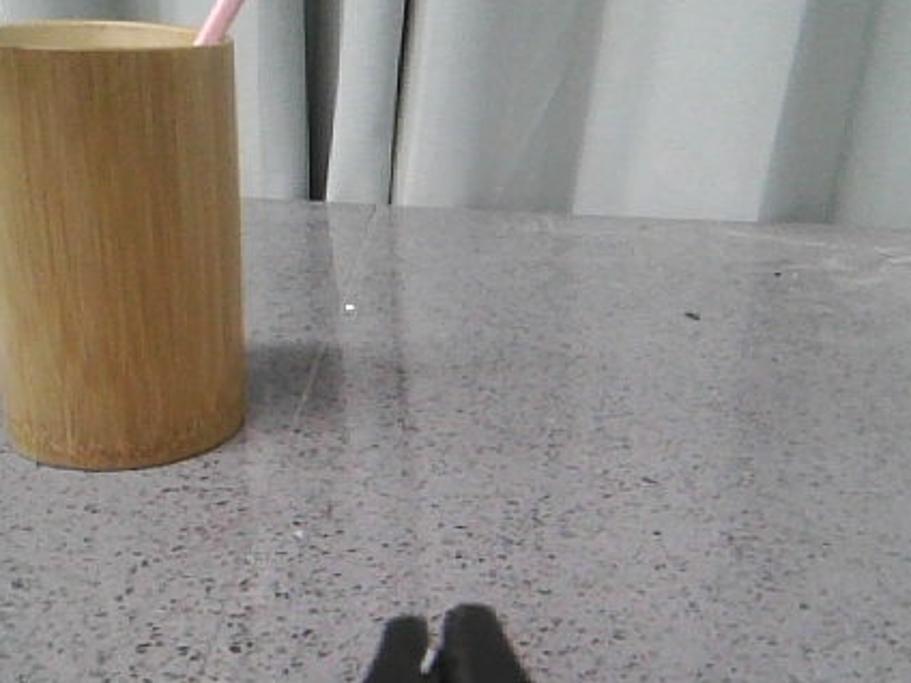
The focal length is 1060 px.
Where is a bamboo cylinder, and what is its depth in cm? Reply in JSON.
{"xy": [93, 127], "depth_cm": 29.0}
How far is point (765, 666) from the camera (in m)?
0.26
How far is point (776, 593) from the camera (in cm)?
29.1
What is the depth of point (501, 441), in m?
0.37
